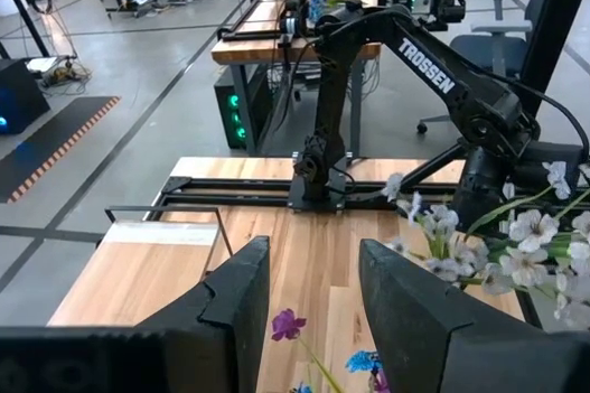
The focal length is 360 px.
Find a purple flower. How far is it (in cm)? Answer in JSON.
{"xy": [288, 324], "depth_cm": 35.4}
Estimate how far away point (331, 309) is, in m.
0.63
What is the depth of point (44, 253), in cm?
196.5
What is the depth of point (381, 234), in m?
0.75
